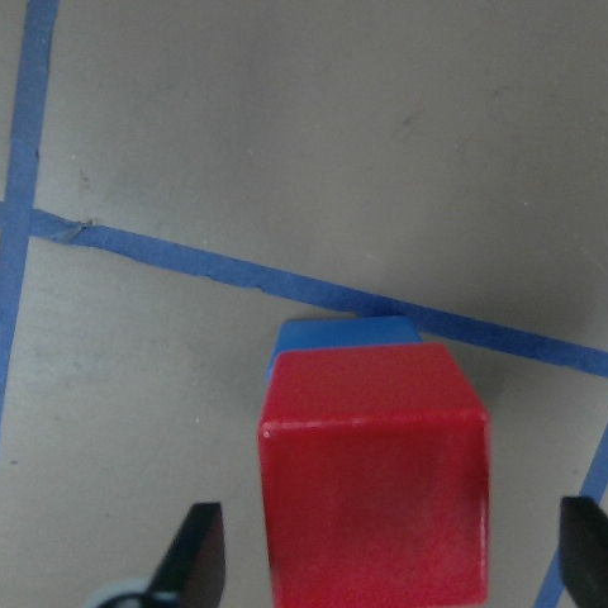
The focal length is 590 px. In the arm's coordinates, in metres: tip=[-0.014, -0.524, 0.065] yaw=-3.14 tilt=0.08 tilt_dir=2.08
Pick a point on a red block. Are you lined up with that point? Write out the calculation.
Red block: at (374, 431)
Spot straight below the gripper: (387, 516)
Offset right in the image ~ -0.006 m
Offset up in the image ~ 0.037 m
Image right, in the arm's axes = (cos(yaw), sin(yaw)) = (cos(-3.14), sin(-3.14)) = (-1.000, -0.002)
Image up, in the arm's axes = (-sin(yaw), cos(yaw)) = (0.002, -1.000)
Move = offset right * image right + offset up * image up = -0.006 * (-1.000, -0.002) + 0.037 * (0.002, -1.000) = (0.006, -0.037) m
Goal = tip + move = (-0.014, -0.524) + (0.006, -0.037) = (-0.008, -0.561) m
Distance to move = sqrt(0.006**2 + (-0.037)**2) = 0.037 m
Lined up (within 0.02 m)? 0.037 >= 0.02, so no
